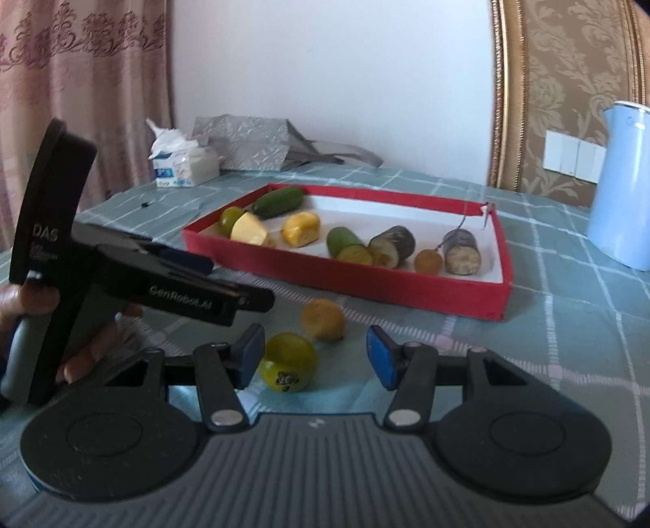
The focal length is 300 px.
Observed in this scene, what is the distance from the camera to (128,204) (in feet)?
1.736

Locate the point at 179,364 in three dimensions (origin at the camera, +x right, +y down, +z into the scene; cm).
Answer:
(-4.2, 3.4, 8.3)

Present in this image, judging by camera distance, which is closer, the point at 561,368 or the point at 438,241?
the point at 561,368

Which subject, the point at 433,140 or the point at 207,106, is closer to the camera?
the point at 433,140

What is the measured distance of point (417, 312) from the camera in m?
0.227

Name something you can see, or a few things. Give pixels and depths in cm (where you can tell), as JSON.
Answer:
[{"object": "orange-yellow round fruit", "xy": [323, 319], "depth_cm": 19.5}, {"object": "red tray", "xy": [366, 291], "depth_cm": 23.7}, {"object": "light blue kettle", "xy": [622, 183]}, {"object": "yellow-green fruit", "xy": [289, 362], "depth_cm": 13.6}]

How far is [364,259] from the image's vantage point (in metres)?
0.255

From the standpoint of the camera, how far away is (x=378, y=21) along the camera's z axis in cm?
63.2

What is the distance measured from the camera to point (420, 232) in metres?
0.343

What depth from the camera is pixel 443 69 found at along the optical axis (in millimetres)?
617

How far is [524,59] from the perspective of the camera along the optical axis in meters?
0.432

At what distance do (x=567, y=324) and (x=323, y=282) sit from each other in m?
0.223

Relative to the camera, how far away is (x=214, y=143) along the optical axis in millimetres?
665

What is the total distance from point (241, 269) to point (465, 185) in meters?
0.484

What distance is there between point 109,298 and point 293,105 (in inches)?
35.13

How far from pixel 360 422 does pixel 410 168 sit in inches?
32.24

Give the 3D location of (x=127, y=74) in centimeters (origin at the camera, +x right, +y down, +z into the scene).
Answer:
(-75.4, -73.1, 87.3)

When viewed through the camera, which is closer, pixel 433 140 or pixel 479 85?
pixel 479 85
